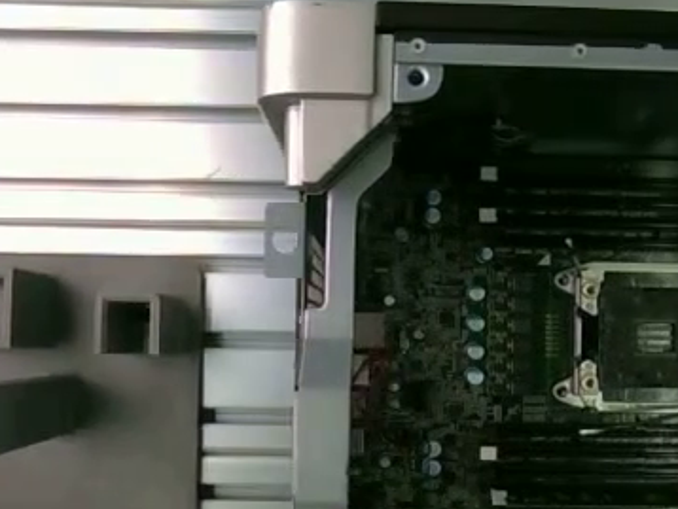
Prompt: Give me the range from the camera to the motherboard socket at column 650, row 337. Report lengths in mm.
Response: ~364mm

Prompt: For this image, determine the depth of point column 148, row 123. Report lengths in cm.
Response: ~41.0cm

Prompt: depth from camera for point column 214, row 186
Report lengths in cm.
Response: ~40.5cm

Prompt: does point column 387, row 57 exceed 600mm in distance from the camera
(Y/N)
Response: N

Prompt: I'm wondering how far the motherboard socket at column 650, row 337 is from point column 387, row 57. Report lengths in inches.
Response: ~8.5in

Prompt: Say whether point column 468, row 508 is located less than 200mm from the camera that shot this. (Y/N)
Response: N

